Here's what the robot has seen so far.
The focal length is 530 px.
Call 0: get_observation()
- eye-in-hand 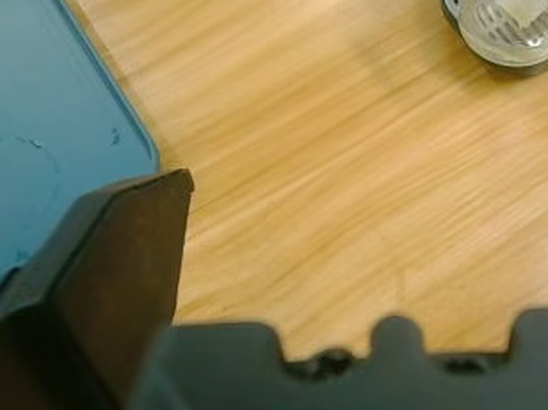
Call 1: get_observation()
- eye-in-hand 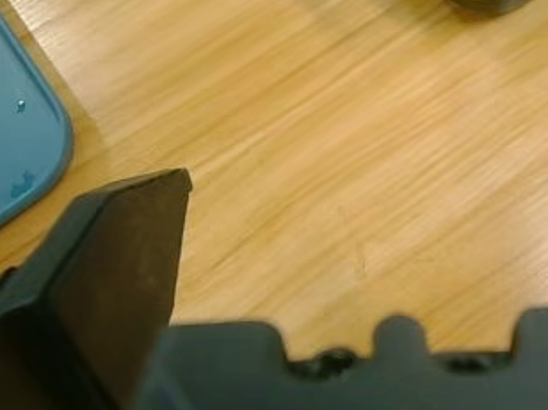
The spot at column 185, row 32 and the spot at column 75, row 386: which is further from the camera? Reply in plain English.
Looking at the spot at column 185, row 32 and the spot at column 75, row 386, the one further back is the spot at column 185, row 32.
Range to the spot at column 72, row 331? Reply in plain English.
From the lens, the spot at column 72, row 331 is about 8.5 centimeters away.
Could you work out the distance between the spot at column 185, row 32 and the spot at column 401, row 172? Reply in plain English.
Taking depth into account, the spot at column 185, row 32 and the spot at column 401, row 172 are 13.7 centimeters apart.
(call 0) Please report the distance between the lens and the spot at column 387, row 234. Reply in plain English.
The spot at column 387, row 234 appears at a camera distance of 28.4 centimeters.
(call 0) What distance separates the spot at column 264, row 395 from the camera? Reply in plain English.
The image puts the spot at column 264, row 395 at a depth of 5.2 centimeters.
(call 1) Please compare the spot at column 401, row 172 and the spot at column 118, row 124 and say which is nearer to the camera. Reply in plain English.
Between the spot at column 118, row 124 and the spot at column 401, row 172, the nearer to the camera turns out to be the spot at column 401, row 172.
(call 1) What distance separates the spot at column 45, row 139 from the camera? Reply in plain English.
In camera coordinates, the spot at column 45, row 139 has a depth of 29.3 centimeters.
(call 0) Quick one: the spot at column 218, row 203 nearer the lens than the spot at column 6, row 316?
No
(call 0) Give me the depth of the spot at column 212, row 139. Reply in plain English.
Relative to the camera, the spot at column 212, row 139 sits at a depth of 32.9 centimeters.
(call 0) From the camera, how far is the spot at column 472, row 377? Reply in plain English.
From where the picture was taken, the spot at column 472, row 377 is about 4.8 centimeters away.
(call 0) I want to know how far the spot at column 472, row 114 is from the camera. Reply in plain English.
The spot at column 472, row 114 sits 29.4 centimeters from the camera.
